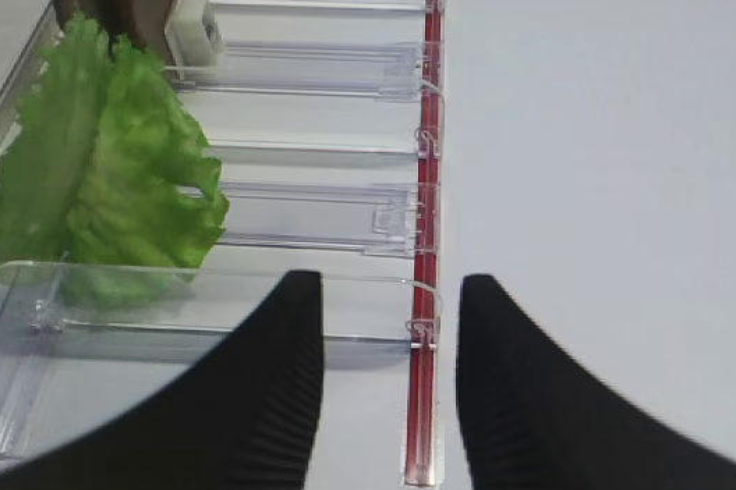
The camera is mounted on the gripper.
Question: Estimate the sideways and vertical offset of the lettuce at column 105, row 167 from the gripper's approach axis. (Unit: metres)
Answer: To line the gripper up with the lettuce at column 105, row 167 in its own frame, it should move 0.119 metres left and 0.035 metres down.

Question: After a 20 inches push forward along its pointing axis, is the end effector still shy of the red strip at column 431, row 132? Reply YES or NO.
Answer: NO

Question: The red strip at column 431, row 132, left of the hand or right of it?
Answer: Looks like right.

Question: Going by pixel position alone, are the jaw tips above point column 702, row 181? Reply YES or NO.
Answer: NO.

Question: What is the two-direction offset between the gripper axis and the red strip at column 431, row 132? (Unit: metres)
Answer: Move the gripper 0.019 metres right and 0.051 metres down.

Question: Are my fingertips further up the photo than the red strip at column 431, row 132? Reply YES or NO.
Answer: NO.

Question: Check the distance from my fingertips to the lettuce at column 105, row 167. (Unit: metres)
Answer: I estimate 0.199 metres.

